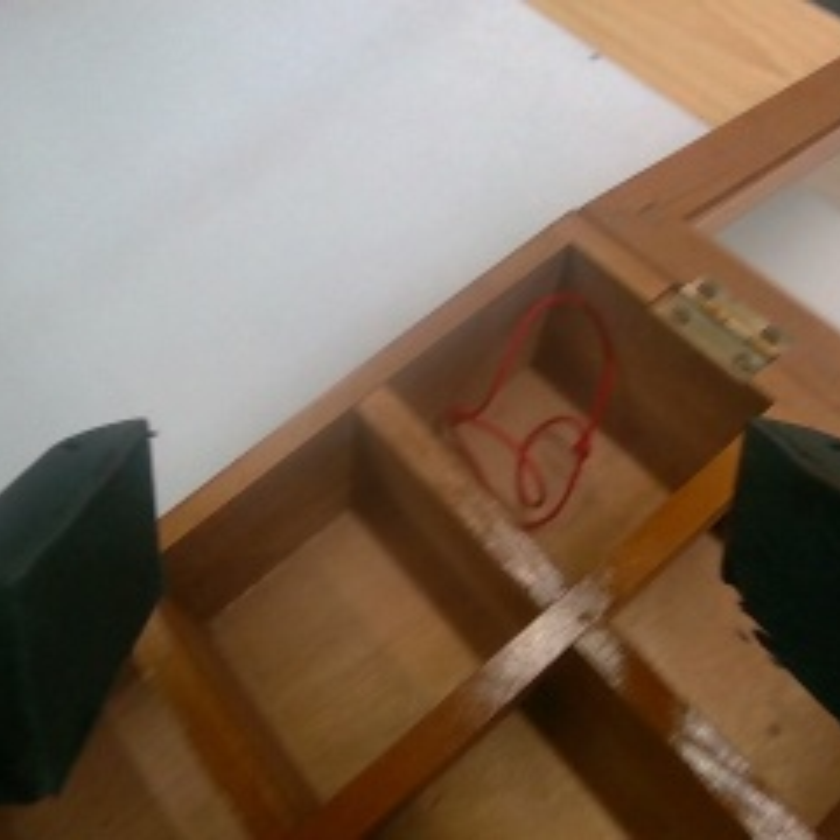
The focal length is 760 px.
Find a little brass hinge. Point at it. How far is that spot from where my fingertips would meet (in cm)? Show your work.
Where the fingertips would meet: at (433, 463), depth ~ 11.2 cm
Little brass hinge: at (712, 320), depth ~ 16.1 cm
Ahead = object depth - fingertip depth = 16.1 - 11.2 = 4.9 cm
Right of the fingertips ~ 6.3 cm
Down from the fingertips ~ -2.8 cm
Total distance = sqrt(ahead**2 + right**2 + down**2) = sqrt(4.9**2 + 6.3**2 + (-2.8)**2) = 8.5 cm
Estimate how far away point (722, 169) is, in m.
0.19
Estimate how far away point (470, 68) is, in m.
0.28
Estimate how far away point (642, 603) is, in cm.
18.4
